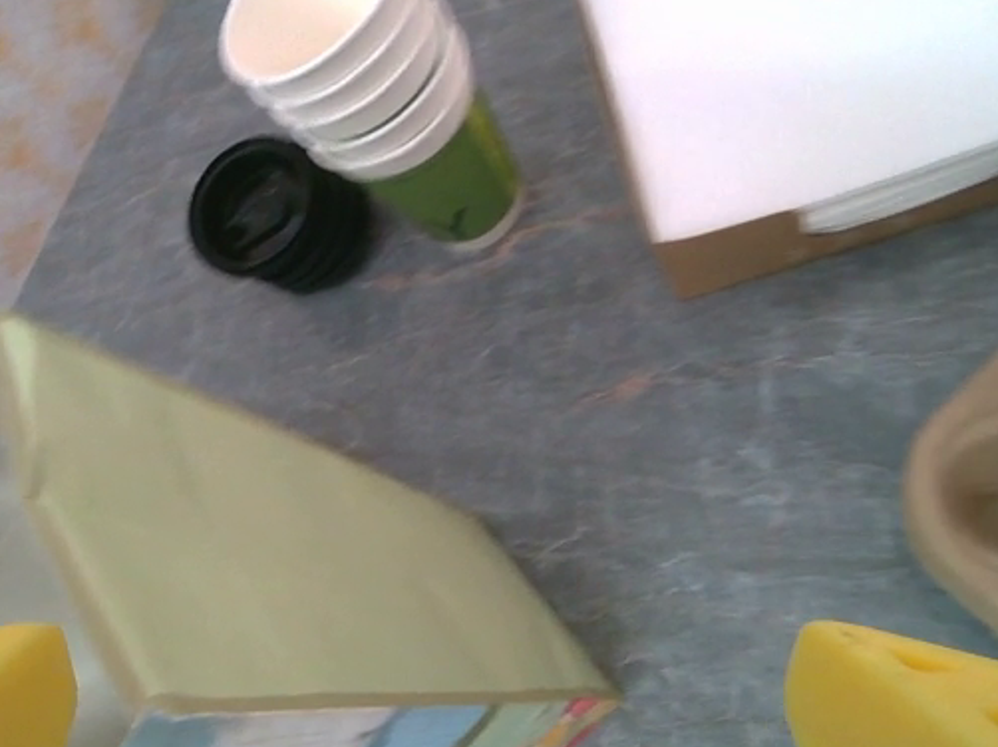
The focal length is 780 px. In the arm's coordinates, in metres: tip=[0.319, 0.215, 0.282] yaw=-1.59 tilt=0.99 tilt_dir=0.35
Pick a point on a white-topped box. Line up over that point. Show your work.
White-topped box: at (816, 74)
Going straight down, the gripper lands at: (752, 709)
Gap right in the image ~ 0.076 m
Gap up in the image ~ 0.252 m
Image right, in the arm's axes = (cos(yaw), sin(yaw)) = (cos(-1.59), sin(-1.59)) = (-0.019, -1.000)
Image up, in the arm's axes = (-sin(yaw), cos(yaw)) = (1.000, -0.019)
Move = gap right * image right + gap up * image up = 0.076 * (-0.019, -1.000) + 0.252 * (1.000, -0.019) = (0.251, -0.081) m
New position = tip + move = (0.319, 0.215) + (0.251, -0.081) = (0.570, 0.134) m
Length of the move = sqrt(0.251**2 + (-0.081)**2) = 0.264 m
Lined up already (within 0.02 m)? 0.264 >= 0.02, so no
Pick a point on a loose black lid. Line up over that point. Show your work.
Loose black lid: at (279, 213)
Going straight down, the gripper lands at: (752, 709)
Gap right in the image ~ -0.217 m
Gap up in the image ~ 0.278 m
Image right, in the arm's axes = (cos(yaw), sin(yaw)) = (cos(-1.59), sin(-1.59)) = (-0.019, -1.000)
Image up, in the arm's axes = (-sin(yaw), cos(yaw)) = (1.000, -0.019)
Move = gap right * image right + gap up * image up = -0.217 * (-0.019, -1.000) + 0.278 * (1.000, -0.019) = (0.282, 0.212) m
New position = tip + move = (0.319, 0.215) + (0.282, 0.212) = (0.601, 0.427) m
Length of the move = sqrt(0.282**2 + 0.212**2) = 0.353 m
Lined up already (within 0.02 m)? 0.353 >= 0.02, so no
